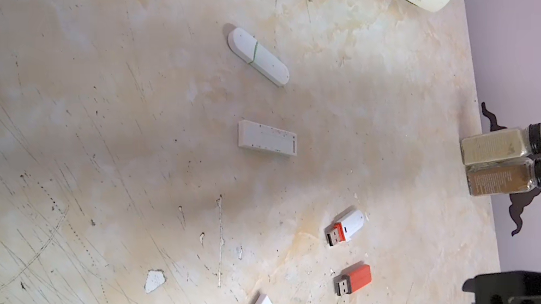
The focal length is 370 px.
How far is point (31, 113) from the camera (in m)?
0.178
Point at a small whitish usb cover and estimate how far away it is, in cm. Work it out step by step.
Pixel: (245, 43)
Edge pixels: (230, 33), (288, 81)
Apparent size = √((288 − 230)² + (81 − 33)²) = 75 px
Actual size ≈ 6.0 cm
Depth = focal length × actual size / apparent size = 370 × 6.0 / 75 = 29.6 cm
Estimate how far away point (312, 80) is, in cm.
33.5
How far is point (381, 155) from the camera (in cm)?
41.4
